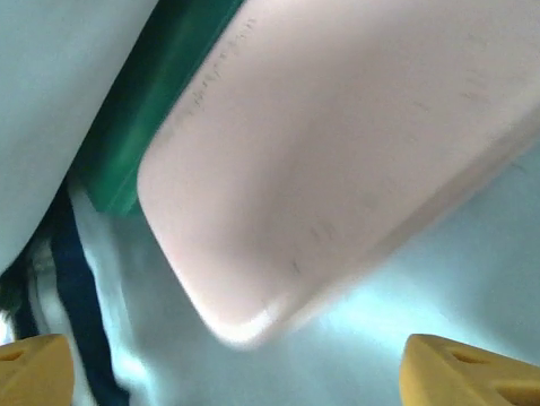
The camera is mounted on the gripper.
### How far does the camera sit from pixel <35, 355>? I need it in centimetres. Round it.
I'd say 8 centimetres.

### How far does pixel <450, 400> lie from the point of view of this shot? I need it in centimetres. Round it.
The depth is 8 centimetres.

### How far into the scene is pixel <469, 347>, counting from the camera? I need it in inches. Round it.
3 inches or so.

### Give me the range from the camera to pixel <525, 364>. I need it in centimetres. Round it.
About 8 centimetres.

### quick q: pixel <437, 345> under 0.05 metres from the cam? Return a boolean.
false

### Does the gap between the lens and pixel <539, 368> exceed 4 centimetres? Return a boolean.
true

